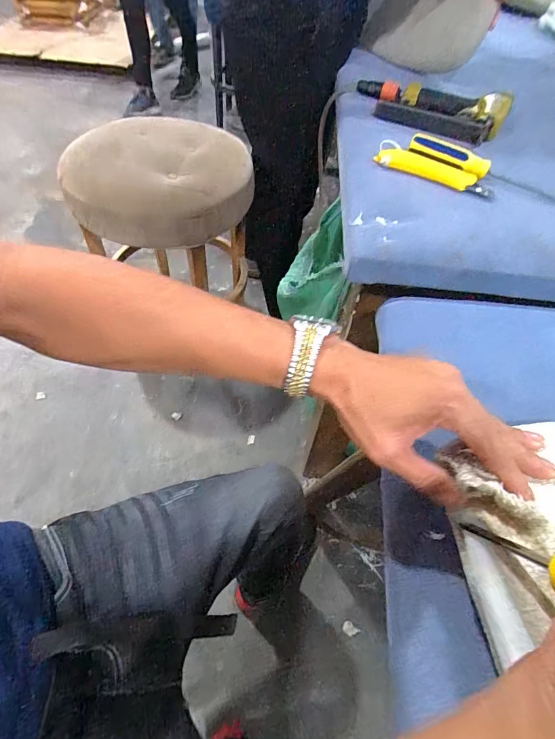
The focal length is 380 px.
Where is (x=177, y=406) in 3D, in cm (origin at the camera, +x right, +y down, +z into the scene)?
(-30.8, 11.4, 116.8)

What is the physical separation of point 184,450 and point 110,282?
93.6cm

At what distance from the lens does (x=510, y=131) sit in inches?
24.60

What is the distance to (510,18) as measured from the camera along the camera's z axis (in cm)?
101.7

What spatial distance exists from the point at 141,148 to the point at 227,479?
83.6 cm

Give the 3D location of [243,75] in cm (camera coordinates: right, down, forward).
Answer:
(-18.3, -160.1, 206.5)

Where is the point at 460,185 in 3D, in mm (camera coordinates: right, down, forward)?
(242, -244, 502)

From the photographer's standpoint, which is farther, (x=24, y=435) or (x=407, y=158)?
(x=24, y=435)

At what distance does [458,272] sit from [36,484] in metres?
1.14

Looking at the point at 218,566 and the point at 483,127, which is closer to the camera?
the point at 218,566

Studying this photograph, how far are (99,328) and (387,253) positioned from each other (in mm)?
319

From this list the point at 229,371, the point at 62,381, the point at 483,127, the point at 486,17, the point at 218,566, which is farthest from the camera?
the point at 62,381

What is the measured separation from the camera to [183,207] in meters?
0.84

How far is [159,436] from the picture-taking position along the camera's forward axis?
3.725 feet

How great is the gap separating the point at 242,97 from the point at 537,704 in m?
2.69

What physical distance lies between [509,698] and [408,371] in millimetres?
167

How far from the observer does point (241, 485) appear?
0.54 m

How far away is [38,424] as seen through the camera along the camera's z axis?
1.12 metres

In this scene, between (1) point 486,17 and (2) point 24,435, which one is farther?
(2) point 24,435

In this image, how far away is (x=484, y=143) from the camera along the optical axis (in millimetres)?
587

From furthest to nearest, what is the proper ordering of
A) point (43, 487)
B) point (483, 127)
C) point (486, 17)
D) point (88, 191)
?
point (43, 487)
point (88, 191)
point (486, 17)
point (483, 127)

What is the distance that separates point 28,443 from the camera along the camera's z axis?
109.3cm

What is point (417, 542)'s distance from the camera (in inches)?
11.56
